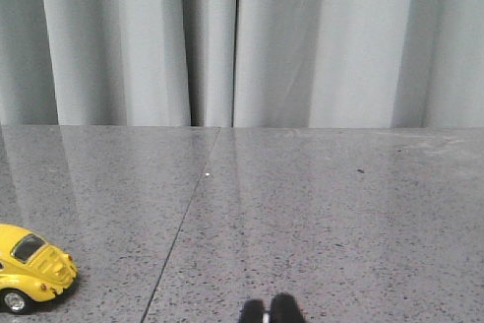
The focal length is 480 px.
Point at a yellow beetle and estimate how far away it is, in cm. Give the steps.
Pixel: (8, 267)
Opposite edges: (6, 306), (21, 227)
Size in the image = √((21 − 6)² + (306 − 227)²) = 80 px
Actual size ≈ 4.8 cm
Depth = focal length × actual size ÷ size in the image = 480 × 4.8 ÷ 80 = 28.8 cm
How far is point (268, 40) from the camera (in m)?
0.64
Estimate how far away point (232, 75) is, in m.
0.67
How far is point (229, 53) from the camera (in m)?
0.65
